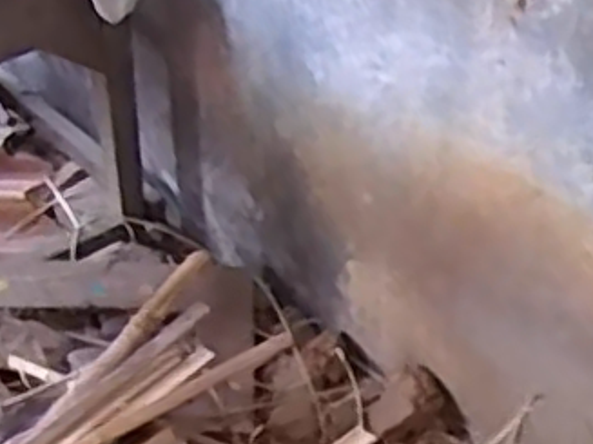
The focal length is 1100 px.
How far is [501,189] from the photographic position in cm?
92.8

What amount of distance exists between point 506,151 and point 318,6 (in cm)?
22.6

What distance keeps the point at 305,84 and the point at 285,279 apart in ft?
0.930

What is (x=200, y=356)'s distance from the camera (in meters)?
1.101

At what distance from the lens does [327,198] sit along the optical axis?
1.130 metres

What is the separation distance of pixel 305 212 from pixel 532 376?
0.973 ft

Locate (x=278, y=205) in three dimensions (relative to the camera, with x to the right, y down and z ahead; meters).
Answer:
(-0.020, -0.018, 1.206)

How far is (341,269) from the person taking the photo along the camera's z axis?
1.174 m

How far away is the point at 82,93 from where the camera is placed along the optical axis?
56.95 inches

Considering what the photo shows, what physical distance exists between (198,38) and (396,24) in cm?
38.2

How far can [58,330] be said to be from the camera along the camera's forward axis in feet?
4.107

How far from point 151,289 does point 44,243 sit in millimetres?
215

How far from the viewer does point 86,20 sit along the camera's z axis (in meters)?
1.053

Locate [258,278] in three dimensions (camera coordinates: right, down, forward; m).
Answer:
(-0.045, 0.065, 1.289)

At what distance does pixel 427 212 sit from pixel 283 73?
0.655 ft

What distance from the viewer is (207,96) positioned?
1.200 meters

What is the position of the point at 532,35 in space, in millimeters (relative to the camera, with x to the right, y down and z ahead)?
(173, -137, 815)

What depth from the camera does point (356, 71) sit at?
0.997 metres
